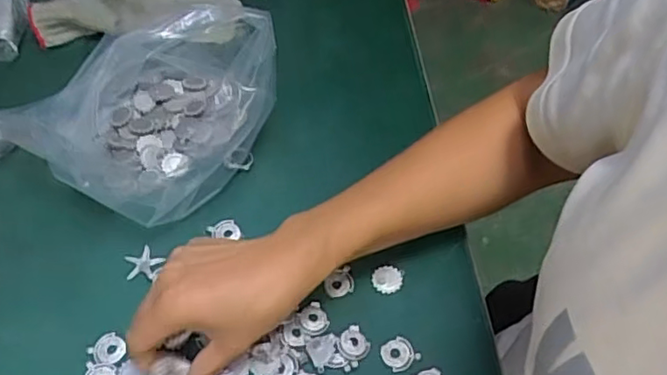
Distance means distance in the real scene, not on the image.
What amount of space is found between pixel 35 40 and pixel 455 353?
0.475 m

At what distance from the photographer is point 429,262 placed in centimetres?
44.2

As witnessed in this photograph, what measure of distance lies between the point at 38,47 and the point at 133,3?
0.099 metres

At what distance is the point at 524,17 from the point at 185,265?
1.575 m

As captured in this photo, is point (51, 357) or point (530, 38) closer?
point (51, 357)

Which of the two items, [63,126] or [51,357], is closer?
[51,357]

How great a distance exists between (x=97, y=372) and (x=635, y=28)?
37.3 cm

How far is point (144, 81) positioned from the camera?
1.739ft

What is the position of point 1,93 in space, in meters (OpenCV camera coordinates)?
(-0.309, -0.087, 0.564)

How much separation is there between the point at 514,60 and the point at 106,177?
4.543ft

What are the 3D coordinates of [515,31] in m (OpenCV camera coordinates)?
(0.499, -0.427, 1.669)

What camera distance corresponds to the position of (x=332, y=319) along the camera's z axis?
1.374ft

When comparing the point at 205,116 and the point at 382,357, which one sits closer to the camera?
the point at 382,357

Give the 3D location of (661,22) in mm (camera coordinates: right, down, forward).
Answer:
(144, -72, 267)

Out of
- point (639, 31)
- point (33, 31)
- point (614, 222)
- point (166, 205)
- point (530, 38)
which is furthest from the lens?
point (530, 38)

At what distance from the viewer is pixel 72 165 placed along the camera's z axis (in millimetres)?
459

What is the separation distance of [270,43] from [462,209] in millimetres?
179

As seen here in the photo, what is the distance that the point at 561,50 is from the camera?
0.372 m

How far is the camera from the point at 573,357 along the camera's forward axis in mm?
241

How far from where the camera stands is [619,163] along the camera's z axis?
0.885 feet

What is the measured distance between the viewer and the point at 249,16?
41.5 cm

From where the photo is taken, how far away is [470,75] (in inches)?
62.73

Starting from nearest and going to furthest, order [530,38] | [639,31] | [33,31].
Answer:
1. [639,31]
2. [33,31]
3. [530,38]
